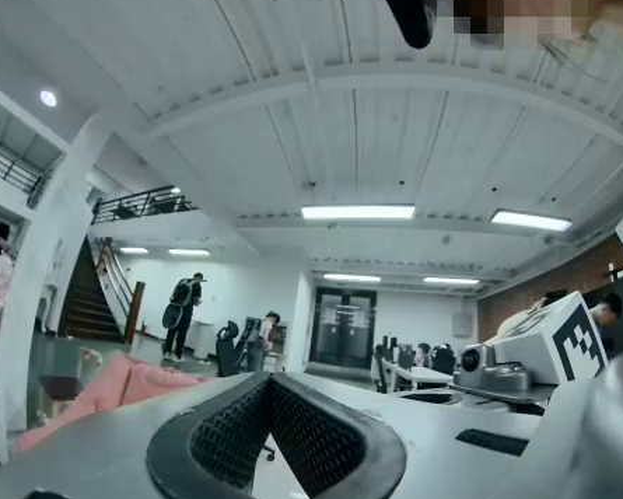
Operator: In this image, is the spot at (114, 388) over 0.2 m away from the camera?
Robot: yep
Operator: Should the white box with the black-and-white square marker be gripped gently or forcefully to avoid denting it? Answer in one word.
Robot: Gently
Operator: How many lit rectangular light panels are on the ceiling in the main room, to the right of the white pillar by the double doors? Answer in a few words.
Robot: Four light panels
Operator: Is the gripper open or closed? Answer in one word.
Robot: Closed
